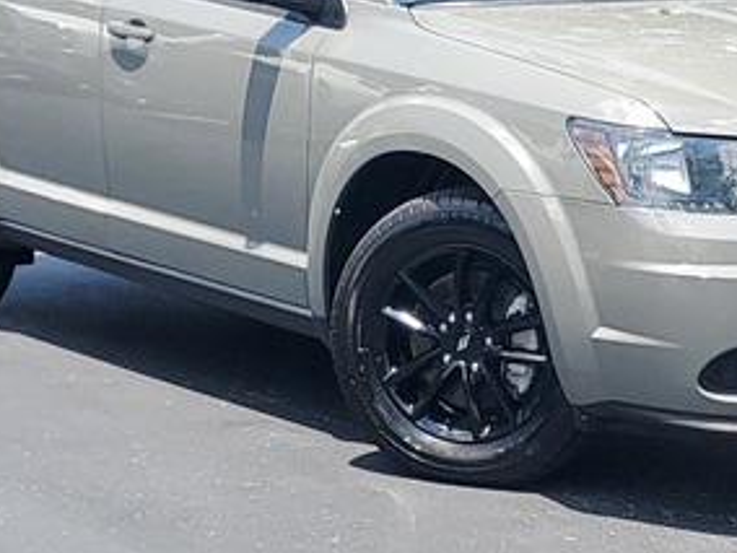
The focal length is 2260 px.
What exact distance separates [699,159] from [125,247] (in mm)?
2314

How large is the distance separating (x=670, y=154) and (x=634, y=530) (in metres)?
0.94

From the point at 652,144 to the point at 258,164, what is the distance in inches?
57.6

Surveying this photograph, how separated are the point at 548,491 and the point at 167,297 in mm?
2998

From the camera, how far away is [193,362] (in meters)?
7.46

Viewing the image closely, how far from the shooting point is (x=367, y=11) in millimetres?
6236

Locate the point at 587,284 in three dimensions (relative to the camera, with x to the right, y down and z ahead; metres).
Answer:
(0.53, 0.02, 5.48)

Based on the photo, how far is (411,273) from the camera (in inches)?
236

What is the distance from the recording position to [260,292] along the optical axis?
6545 mm

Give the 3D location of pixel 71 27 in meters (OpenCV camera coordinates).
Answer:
(-0.95, -0.79, 7.21)

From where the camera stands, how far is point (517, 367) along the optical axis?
19.1 feet

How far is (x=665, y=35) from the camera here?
5.99 metres

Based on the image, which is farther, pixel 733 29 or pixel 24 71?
pixel 24 71

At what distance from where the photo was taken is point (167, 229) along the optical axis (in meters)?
6.86

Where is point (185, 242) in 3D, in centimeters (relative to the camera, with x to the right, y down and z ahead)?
(-55, -10, 679)

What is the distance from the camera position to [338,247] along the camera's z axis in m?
6.27

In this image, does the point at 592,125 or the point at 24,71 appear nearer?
the point at 592,125

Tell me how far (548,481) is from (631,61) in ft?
3.69

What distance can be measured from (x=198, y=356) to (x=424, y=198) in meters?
1.81

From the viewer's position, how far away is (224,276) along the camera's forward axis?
6.67 metres
